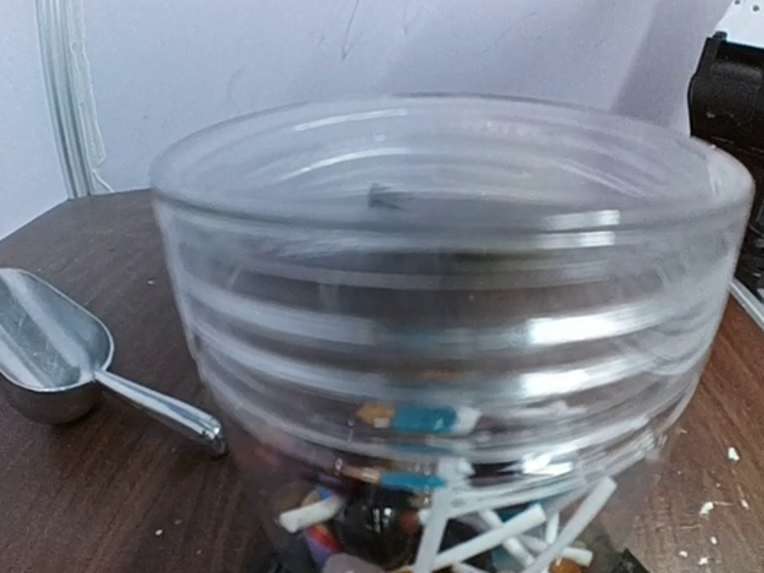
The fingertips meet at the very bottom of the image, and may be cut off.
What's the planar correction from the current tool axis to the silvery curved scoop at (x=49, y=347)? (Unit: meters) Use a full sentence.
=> Along its own axes, the gripper should go toward the silvery curved scoop at (x=49, y=347) by 0.187 meters to the left and 0.001 meters up.
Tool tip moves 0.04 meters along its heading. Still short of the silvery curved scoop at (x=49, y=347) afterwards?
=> Yes.
